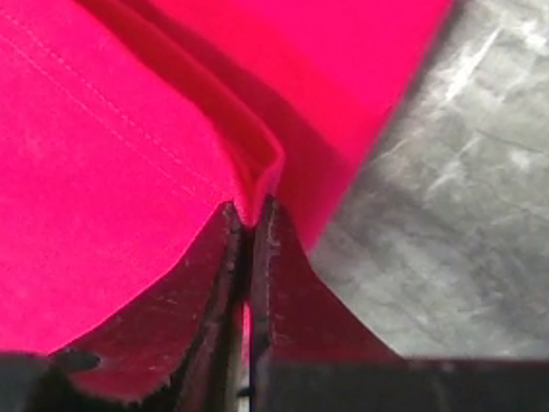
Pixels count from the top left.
what is distance between the point at column 2, row 236 and the point at column 505, row 31
Measure in m. A rough figure will do. Return JSON. Answer: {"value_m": 0.14}
For the log: distance between the point at column 345, row 157 and the point at column 80, row 304 (m)? A rough figure will do. Return JSON. Answer: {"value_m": 0.08}
Of the point at column 335, row 250 and the point at column 2, row 236, which sits deeper in the scene? Return JSON. Answer: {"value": "point at column 2, row 236"}
